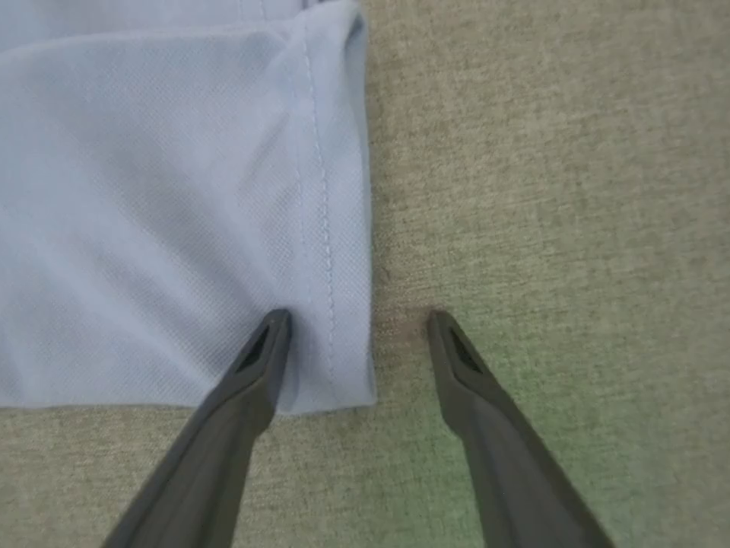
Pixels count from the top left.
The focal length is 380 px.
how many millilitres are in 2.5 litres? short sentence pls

There are 2500 millilitres in 2.5 litres.

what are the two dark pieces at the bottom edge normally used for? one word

Gripping

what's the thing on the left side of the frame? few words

Light blue stitched cloth

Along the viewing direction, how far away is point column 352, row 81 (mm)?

93 millimetres

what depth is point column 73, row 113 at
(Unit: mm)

100 millimetres

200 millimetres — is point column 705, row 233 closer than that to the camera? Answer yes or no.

Yes

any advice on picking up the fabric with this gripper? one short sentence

Pinch a raised fold or the stitched edge gently and lift slowly so it doesn't slip.

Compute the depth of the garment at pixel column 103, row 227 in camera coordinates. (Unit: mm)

101 millimetres

